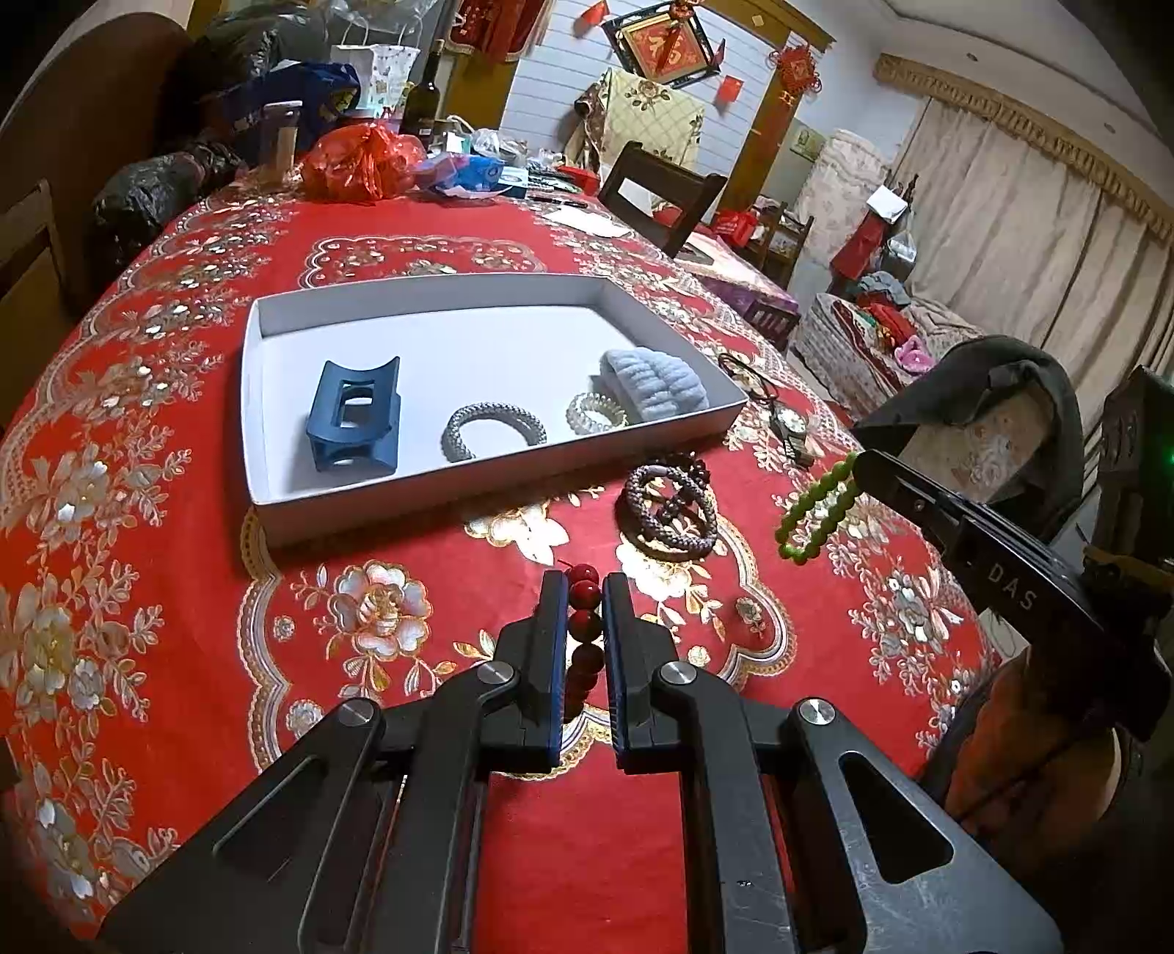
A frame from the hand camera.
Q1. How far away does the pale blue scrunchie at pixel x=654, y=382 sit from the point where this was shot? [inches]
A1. 11.9

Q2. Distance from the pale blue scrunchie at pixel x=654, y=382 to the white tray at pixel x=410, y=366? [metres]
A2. 0.171

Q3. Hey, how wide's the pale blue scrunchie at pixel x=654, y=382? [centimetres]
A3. 6.8

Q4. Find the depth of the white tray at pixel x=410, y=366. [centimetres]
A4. 29.8

